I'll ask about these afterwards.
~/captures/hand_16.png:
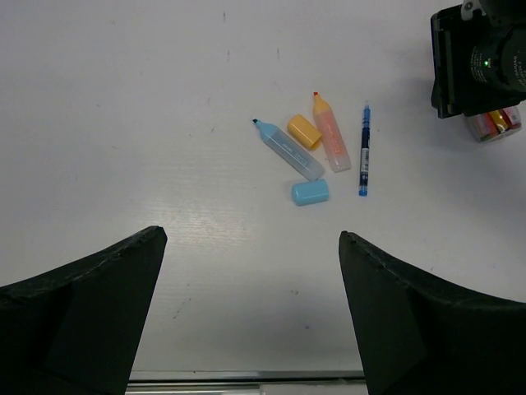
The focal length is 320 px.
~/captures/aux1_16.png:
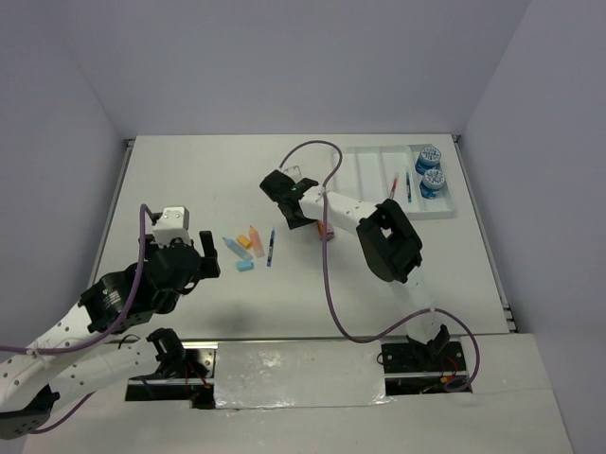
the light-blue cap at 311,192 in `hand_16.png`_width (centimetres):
2.4
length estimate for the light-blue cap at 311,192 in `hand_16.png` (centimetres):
4.2
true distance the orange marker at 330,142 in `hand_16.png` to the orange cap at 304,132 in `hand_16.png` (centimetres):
3.4
